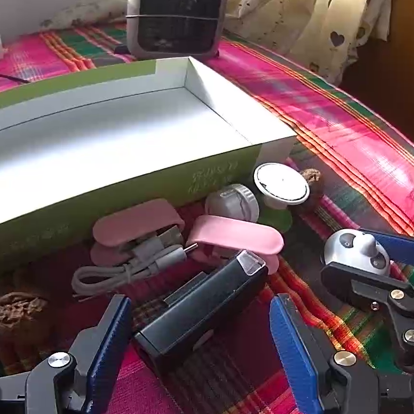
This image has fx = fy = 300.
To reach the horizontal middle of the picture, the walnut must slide right.
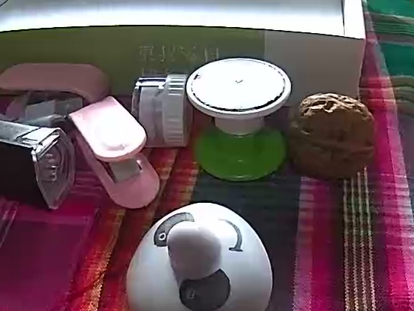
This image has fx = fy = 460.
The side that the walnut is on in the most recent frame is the right.
